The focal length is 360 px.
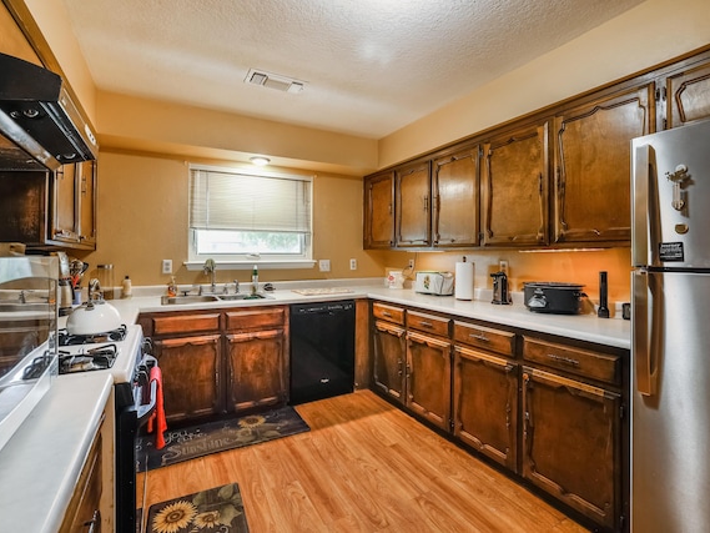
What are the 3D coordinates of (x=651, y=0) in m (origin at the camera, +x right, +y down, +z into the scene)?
(1.37, -1.23, 1.70)

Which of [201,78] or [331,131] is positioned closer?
[201,78]

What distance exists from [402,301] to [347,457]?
3.79ft

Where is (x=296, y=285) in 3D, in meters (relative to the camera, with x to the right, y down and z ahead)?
(-0.59, 0.19, 3.62)

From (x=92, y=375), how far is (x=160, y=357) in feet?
4.49

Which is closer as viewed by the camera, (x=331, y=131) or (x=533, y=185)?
(x=533, y=185)

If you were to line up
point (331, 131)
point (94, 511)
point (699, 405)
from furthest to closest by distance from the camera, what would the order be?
point (331, 131) → point (699, 405) → point (94, 511)

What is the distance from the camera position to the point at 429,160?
122 inches

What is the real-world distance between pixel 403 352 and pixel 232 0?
2.44m

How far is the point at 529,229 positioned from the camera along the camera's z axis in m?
2.28

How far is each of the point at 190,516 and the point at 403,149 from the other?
3075mm

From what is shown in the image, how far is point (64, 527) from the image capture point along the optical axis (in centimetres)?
67

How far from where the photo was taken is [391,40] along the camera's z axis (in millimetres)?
2013

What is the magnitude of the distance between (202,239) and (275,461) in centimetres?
197

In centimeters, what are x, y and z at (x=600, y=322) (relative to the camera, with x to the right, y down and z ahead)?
(130, 30, 194)

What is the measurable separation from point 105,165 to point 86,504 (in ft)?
9.08

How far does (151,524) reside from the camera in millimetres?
1680

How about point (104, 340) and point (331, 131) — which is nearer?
point (104, 340)

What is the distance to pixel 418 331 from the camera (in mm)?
2686

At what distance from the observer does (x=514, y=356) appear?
200cm

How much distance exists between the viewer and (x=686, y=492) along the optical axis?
4.21 ft

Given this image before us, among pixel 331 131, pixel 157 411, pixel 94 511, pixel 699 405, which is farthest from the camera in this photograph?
pixel 331 131

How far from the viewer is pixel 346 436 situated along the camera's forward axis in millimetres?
2517
